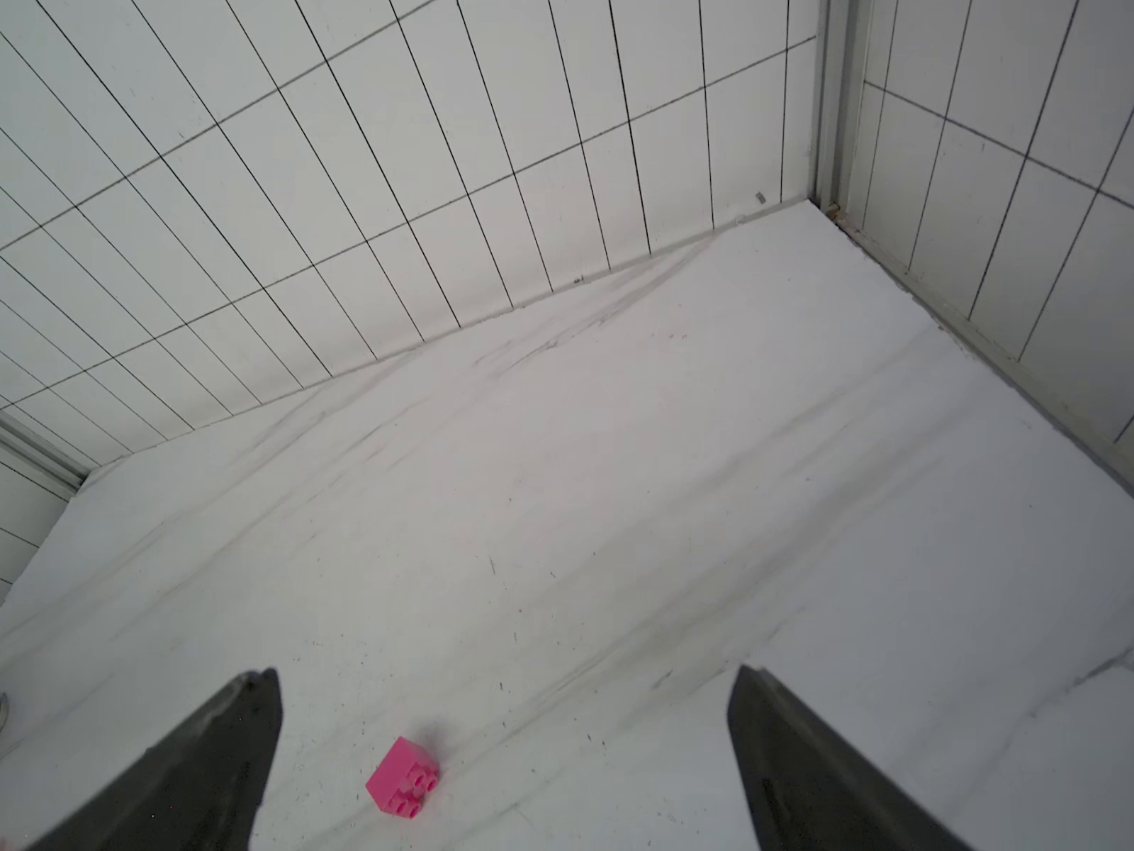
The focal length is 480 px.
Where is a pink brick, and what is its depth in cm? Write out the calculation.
Location: (405, 777)
Edge pixels: (380, 763), (426, 796)
Apparent size = sqrt((426 - 380)^2 + (796 - 763)^2) = 57 px
Physical size: about 3.6 cm
Depth = focal length * physical size / apparent size = 480 * 3.6 / 57 = 30.3 cm
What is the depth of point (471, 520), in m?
0.424
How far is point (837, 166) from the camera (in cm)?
50.6
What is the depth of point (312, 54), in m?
0.452
